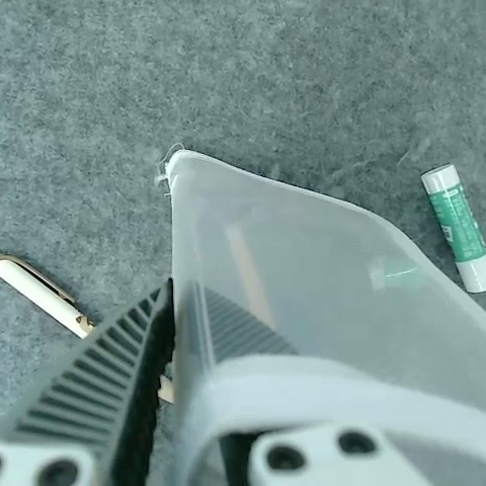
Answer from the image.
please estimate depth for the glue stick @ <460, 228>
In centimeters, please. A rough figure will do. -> 26 cm
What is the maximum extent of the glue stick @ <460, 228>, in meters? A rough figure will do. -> 0.08 m
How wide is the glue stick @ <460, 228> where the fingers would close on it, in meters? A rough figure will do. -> 0.02 m
